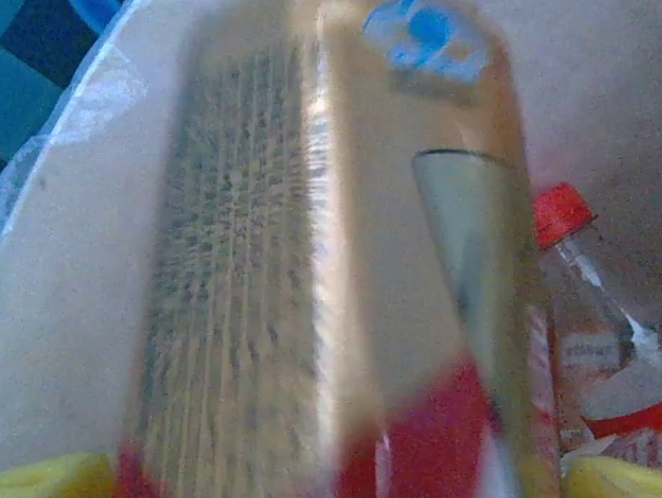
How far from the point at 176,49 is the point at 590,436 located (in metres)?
0.198

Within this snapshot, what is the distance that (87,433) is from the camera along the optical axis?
121 millimetres

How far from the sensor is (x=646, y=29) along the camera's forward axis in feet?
0.575

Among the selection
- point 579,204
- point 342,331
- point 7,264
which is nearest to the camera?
point 342,331

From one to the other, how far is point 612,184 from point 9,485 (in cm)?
22.9

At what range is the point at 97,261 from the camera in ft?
0.439

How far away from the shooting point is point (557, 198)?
21.8 centimetres

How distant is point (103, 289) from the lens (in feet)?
0.440

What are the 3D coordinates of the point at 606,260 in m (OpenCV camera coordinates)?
(0.114, 0.005, 0.233)

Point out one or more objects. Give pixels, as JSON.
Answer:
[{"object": "red-capped bottle", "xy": [589, 306]}]

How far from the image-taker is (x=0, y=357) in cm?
11.3

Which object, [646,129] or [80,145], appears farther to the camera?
[646,129]

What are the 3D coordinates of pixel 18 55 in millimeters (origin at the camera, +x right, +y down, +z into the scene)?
(-132, -81, 237)

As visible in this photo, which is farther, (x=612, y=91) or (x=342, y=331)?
(x=612, y=91)

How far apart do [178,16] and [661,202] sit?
207 mm

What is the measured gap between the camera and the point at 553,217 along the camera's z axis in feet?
0.709

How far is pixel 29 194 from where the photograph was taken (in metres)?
0.124

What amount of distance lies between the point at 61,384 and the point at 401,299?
8.7 centimetres
